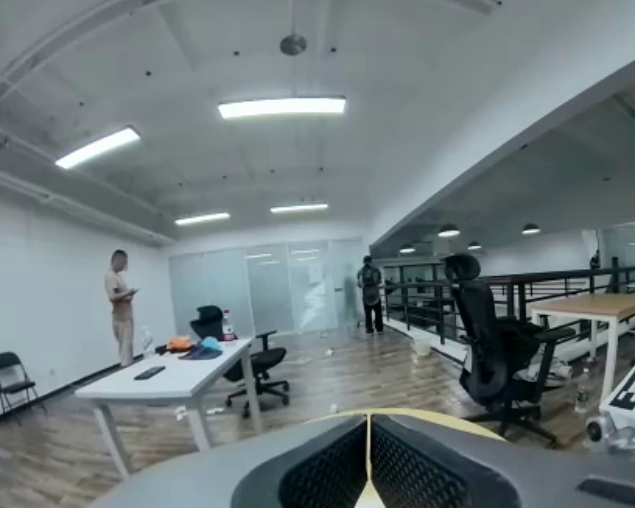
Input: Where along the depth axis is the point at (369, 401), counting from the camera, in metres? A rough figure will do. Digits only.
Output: 1.86
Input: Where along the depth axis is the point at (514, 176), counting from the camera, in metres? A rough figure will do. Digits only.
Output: 4.52
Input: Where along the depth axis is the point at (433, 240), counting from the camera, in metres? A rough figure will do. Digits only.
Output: 6.32
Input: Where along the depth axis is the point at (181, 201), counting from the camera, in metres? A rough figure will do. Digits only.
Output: 5.82
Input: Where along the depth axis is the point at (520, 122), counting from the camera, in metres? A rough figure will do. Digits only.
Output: 1.38
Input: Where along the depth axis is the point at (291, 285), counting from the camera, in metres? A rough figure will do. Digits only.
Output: 6.15
